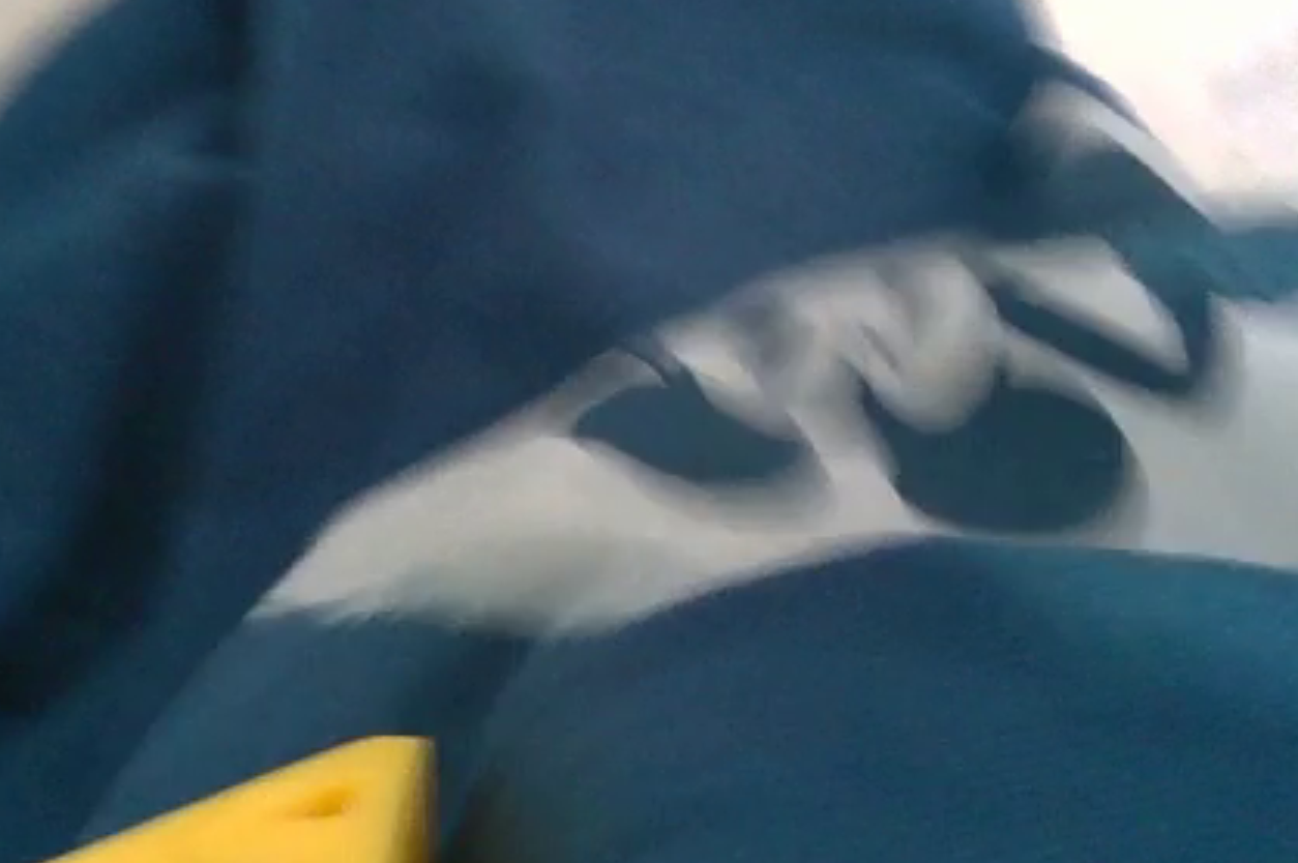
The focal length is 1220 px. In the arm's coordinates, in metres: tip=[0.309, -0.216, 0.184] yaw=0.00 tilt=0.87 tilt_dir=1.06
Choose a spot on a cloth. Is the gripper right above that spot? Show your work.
Cloth: at (284, 414)
Going straight down, the gripper lands at: (98, 743)
Gap right in the image ≈ 0.028 m
Gap up in the image ≈ 0.059 m
Image right, in the arm's axes = (cos(yaw), sin(yaw)) = (cos(0.00), sin(0.00)) = (1.000, 0.000)
Image up, in the arm's axes = (-sin(yaw), cos(yaw)) = (0.000, 1.000)
Move = gap right × image right + gap up × image up = 0.028 × (1.000, 0.000) + 0.059 × (0.000, 1.000) = (0.028, 0.059) m
New position = tip + move = (0.309, -0.216) + (0.028, 0.059) = (0.337, -0.157) m
Length of the move = √(0.028² + 0.059²) = 0.065 m
Lined up (within 0.02 m)? 0.065 ≥ 0.02, so no
